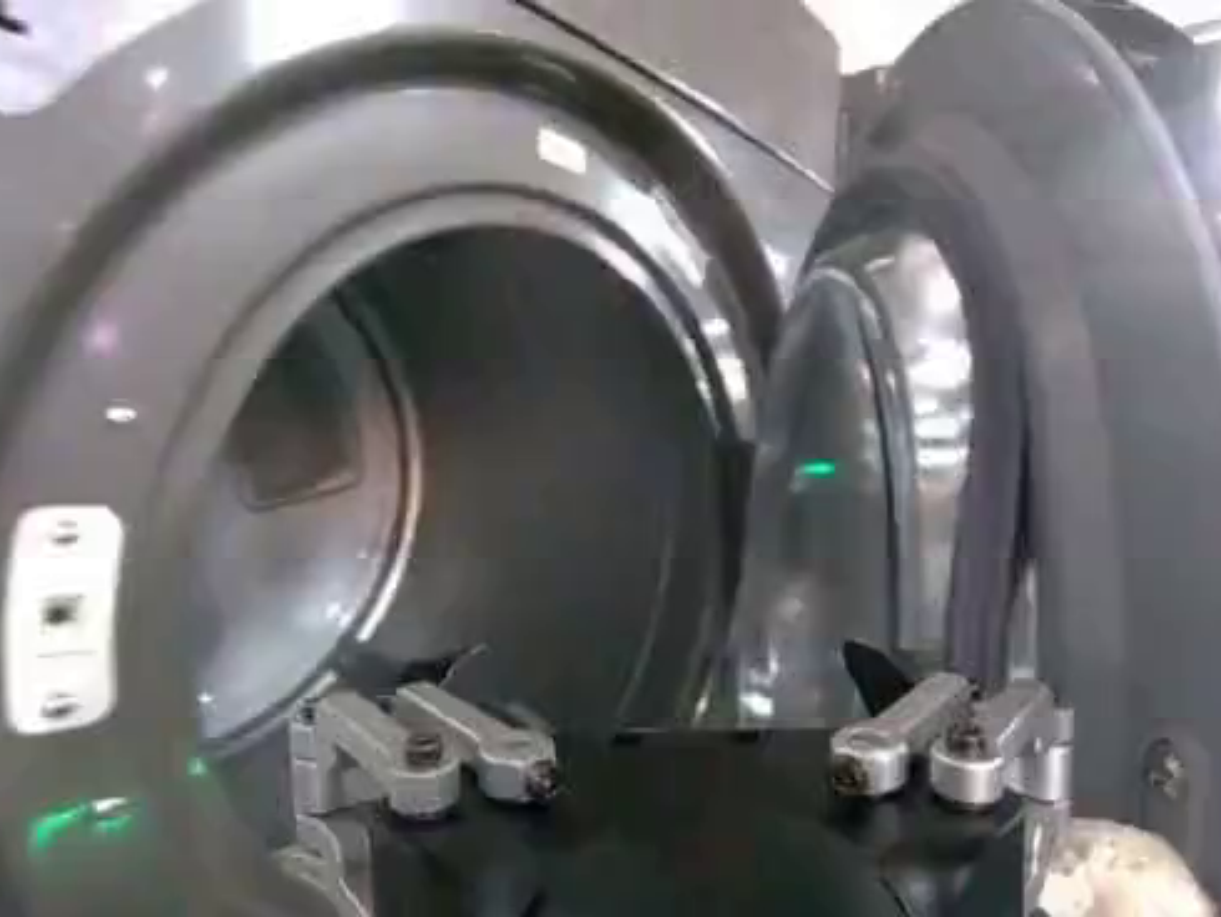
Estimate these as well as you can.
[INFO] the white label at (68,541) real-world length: 8 centimetres.
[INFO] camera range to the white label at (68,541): 31 centimetres.
